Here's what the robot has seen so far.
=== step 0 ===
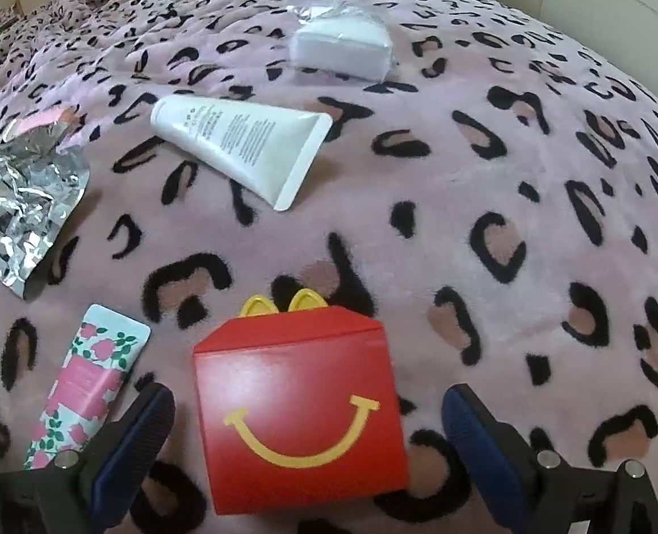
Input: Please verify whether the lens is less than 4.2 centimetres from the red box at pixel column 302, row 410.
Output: Nope
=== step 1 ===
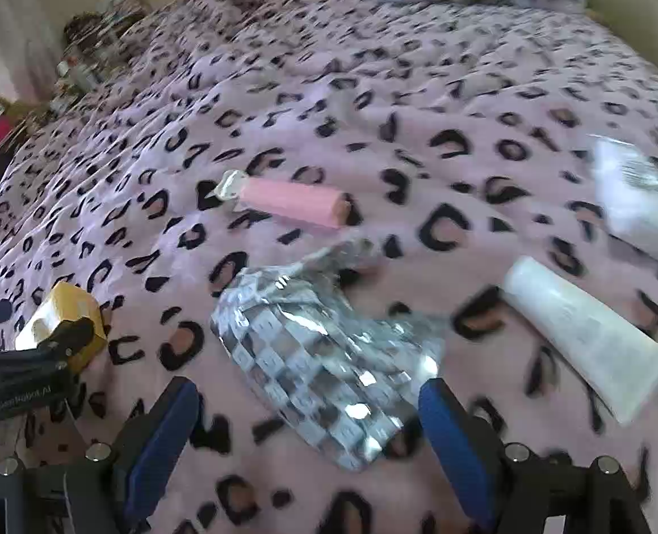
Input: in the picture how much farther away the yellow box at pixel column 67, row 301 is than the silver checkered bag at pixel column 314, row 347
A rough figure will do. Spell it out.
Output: Five centimetres
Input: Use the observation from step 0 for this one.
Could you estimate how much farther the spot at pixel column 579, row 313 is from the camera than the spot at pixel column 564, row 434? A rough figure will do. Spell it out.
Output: Three centimetres
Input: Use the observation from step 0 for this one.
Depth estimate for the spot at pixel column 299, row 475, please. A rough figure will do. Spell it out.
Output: Seven centimetres
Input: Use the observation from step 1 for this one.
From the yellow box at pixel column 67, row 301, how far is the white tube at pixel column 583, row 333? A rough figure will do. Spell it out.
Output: Thirty-three centimetres
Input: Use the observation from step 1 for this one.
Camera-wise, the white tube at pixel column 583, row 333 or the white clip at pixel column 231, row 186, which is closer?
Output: The white tube
